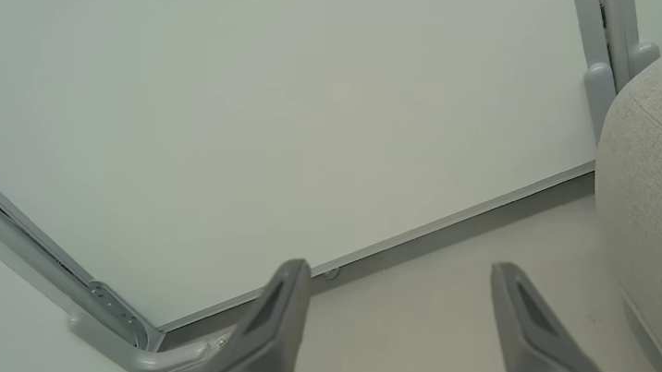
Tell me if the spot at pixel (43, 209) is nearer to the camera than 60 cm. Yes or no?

no

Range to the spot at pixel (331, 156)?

around 78.6 cm

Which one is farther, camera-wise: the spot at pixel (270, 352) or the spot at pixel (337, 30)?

the spot at pixel (337, 30)

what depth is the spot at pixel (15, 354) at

around 72.8 cm

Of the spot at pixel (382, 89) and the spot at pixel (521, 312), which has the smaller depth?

the spot at pixel (521, 312)

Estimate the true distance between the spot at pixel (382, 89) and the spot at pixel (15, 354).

around 71.6 cm

